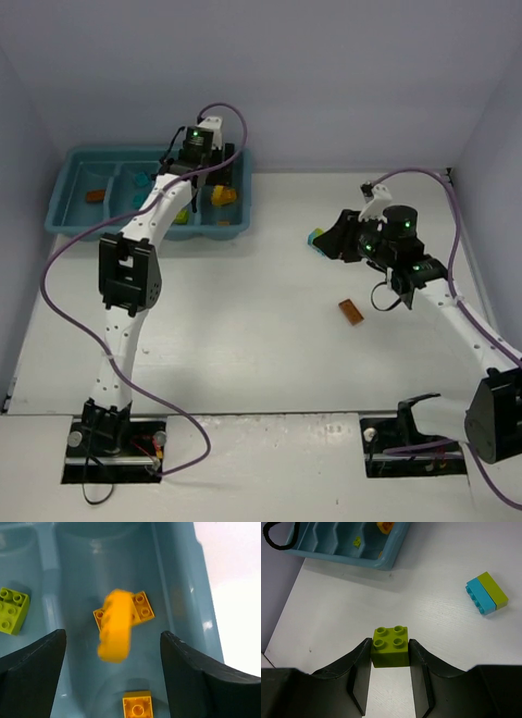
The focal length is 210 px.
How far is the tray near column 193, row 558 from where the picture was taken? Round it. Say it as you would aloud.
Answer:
Seven inches
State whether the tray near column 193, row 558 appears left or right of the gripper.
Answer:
Right
